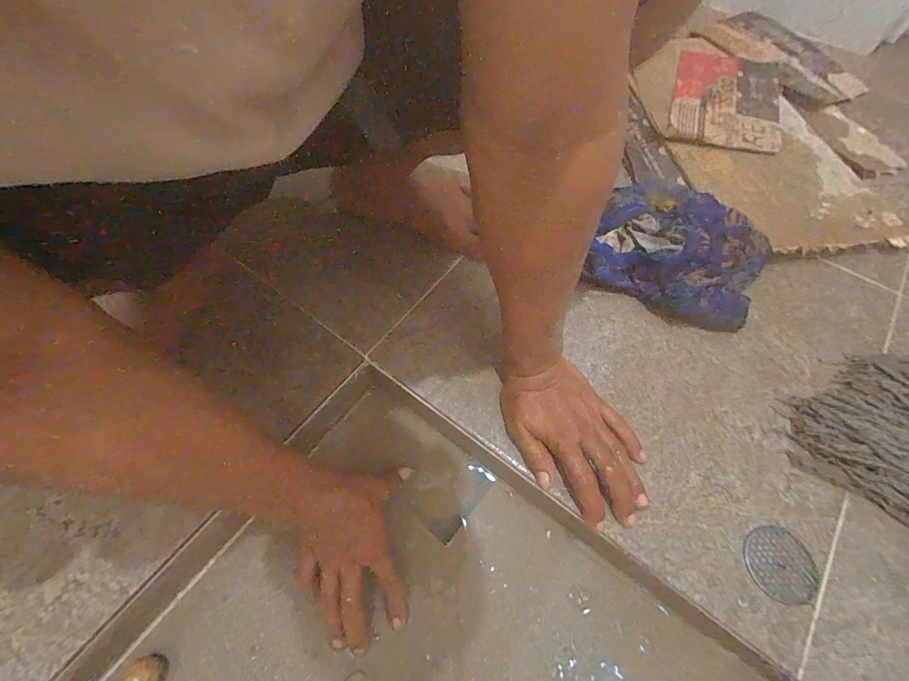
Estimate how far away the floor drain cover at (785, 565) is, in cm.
37.4
